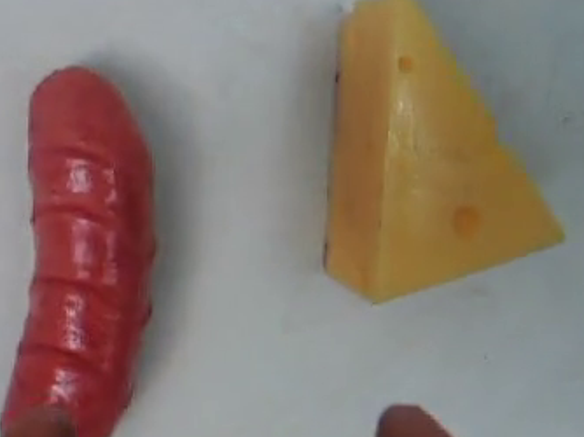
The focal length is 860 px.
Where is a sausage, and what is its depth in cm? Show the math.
Position in the image: (88, 152)
Edge pixels: (36, 264), (150, 274)
Size in pixels = √((150 - 36)² + (274 - 264)²) = 114 px
Real size ≈ 2.4 cm
Depth = focal length × real size / size in pixels = 860 × 2.4 / 114 = 18.1 cm
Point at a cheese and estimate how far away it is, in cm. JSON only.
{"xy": [434, 205], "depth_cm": 19.1}
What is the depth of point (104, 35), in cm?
20.6
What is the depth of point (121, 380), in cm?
18.5
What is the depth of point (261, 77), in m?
0.216
